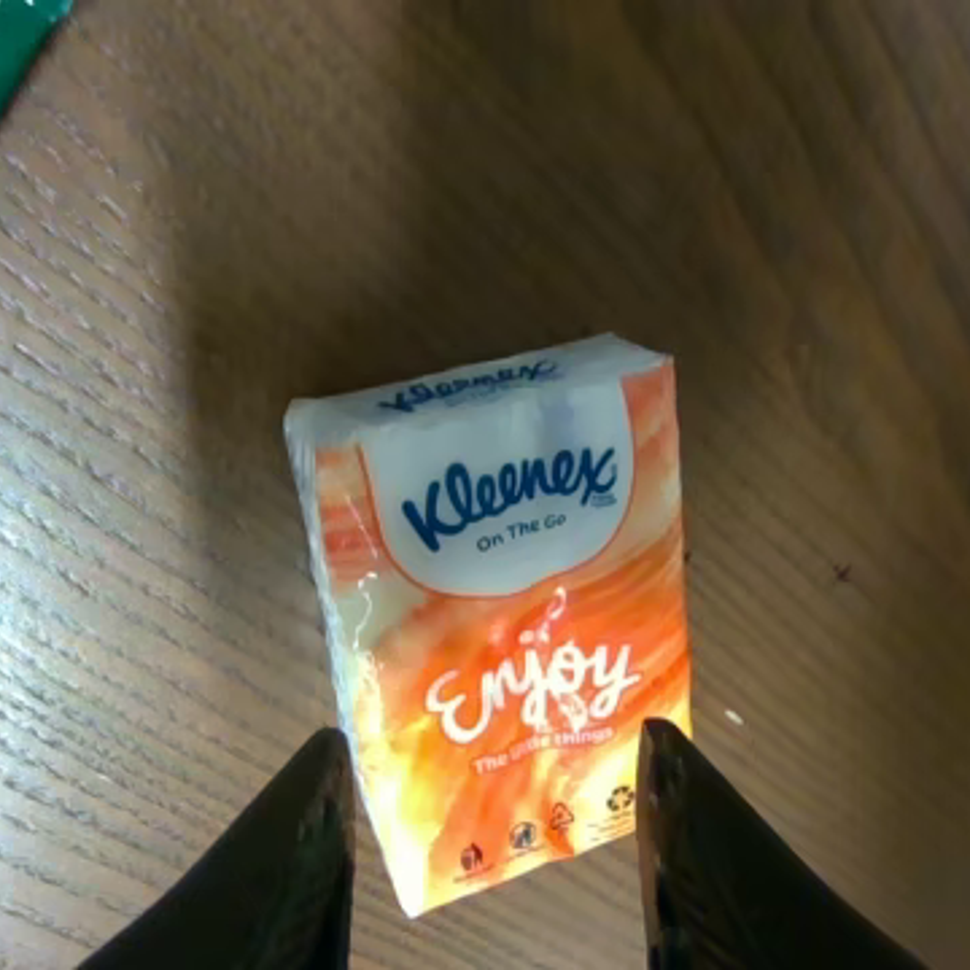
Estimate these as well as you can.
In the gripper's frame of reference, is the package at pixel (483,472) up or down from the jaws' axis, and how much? 34 mm up
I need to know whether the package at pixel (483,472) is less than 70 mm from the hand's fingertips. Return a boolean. true
